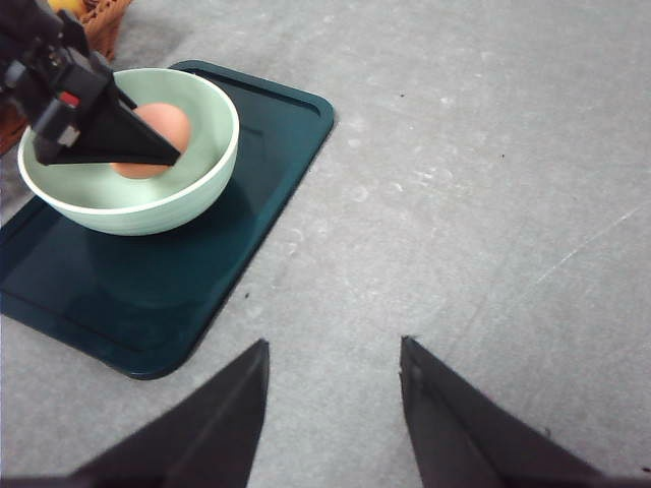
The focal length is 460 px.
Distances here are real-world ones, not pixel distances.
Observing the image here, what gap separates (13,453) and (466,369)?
25.7 centimetres

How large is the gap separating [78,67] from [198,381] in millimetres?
179

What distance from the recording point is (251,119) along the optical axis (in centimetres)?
39.3

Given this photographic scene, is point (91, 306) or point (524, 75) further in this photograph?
point (524, 75)

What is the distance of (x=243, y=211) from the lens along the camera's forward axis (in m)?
0.336

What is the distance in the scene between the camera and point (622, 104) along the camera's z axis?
1.399ft

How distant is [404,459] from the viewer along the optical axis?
251 mm

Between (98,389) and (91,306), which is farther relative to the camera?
(91,306)

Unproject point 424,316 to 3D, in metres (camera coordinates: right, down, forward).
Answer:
(0.059, 0.048, 0.298)

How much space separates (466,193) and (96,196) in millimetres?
270

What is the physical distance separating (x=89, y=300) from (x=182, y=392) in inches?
3.48

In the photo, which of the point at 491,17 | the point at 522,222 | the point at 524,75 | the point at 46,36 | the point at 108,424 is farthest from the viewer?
the point at 491,17

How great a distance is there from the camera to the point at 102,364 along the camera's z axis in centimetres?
27.4

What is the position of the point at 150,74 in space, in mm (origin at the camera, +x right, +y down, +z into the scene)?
(-131, -120, 329)

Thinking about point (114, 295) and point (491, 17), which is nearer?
point (114, 295)

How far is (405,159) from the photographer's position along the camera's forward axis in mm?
378

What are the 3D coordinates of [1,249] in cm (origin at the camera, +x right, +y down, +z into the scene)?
(-22.5, 0.5, 31.1)

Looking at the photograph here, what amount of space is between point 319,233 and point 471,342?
12.6 cm

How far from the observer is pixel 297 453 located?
25.1cm

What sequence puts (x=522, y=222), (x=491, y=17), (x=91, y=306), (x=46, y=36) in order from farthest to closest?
(x=491, y=17) → (x=522, y=222) → (x=91, y=306) → (x=46, y=36)

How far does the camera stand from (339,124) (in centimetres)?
39.8

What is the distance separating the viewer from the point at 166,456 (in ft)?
0.233

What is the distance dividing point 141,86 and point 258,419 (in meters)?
0.297
